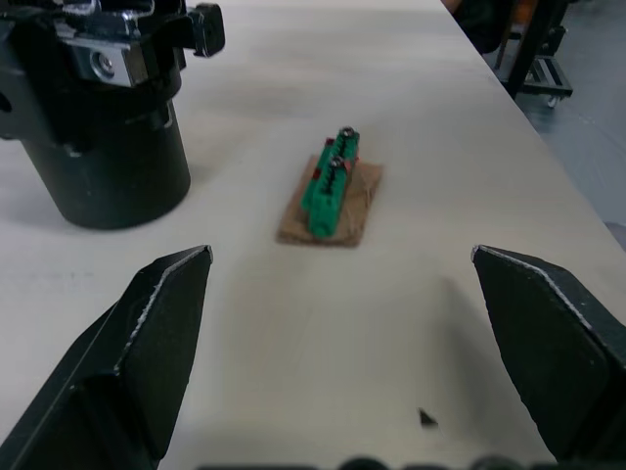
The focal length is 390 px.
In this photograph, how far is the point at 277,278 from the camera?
0.116m

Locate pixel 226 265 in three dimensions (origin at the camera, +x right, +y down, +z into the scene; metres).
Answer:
(-0.027, 0.010, 0.120)

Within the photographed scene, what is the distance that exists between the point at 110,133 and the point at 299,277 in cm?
6.7

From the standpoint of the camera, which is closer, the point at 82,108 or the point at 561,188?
the point at 82,108

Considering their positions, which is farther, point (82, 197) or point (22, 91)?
point (82, 197)

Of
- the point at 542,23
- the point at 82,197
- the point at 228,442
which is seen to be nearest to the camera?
the point at 228,442

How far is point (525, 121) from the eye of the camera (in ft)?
0.641

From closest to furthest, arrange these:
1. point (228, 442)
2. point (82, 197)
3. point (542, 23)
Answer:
1. point (228, 442)
2. point (82, 197)
3. point (542, 23)

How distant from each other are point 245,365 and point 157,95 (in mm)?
78

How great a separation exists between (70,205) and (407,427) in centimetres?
11.7

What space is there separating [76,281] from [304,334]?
7.0 cm

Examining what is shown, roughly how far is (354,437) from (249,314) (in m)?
0.041

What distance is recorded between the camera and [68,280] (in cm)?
11.4

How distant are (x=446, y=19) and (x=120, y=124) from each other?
1.062ft

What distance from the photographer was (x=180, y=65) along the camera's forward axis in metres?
0.121

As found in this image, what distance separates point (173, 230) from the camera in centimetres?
13.0

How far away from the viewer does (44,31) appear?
83 mm

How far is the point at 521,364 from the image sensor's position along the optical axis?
78 mm

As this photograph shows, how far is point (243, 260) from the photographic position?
0.397ft

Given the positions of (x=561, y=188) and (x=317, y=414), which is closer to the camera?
(x=317, y=414)

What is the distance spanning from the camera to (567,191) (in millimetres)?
153

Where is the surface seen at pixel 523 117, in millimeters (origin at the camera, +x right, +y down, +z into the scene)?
(110, -61, 200)

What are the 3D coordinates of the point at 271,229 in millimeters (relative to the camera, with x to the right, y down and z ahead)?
(-14, -1, 132)
